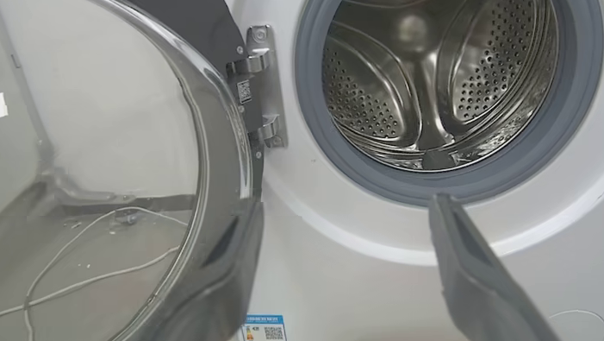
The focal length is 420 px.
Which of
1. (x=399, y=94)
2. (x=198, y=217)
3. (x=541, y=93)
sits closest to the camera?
(x=198, y=217)

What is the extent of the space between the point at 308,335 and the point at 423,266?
0.694 feet

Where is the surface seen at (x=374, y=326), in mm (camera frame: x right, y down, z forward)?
(105, 229, 601)

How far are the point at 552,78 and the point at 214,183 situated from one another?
398mm

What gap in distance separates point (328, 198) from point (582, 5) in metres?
0.358

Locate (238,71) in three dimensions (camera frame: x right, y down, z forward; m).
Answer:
(-0.066, -0.103, 0.451)

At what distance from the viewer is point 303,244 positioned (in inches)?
21.87

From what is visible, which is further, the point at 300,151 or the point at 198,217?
the point at 300,151

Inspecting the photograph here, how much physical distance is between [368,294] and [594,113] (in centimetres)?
36.7

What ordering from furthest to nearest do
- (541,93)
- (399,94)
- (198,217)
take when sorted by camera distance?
(399,94), (541,93), (198,217)

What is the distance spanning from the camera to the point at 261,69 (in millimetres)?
462

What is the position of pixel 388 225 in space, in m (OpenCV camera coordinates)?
(0.113, 0.073, 0.545)

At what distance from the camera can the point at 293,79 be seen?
19.21 inches

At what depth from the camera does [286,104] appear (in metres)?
0.501

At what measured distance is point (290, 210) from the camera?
0.537 m

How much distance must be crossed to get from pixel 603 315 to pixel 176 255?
57.6cm

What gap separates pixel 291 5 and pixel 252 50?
0.213 ft

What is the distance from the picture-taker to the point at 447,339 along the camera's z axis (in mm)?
590

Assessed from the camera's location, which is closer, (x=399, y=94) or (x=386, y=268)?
(x=386, y=268)

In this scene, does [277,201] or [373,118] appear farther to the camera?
[373,118]

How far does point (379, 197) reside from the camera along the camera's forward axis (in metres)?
0.533

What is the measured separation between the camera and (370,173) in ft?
1.726

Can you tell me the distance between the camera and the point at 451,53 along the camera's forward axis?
0.757 metres
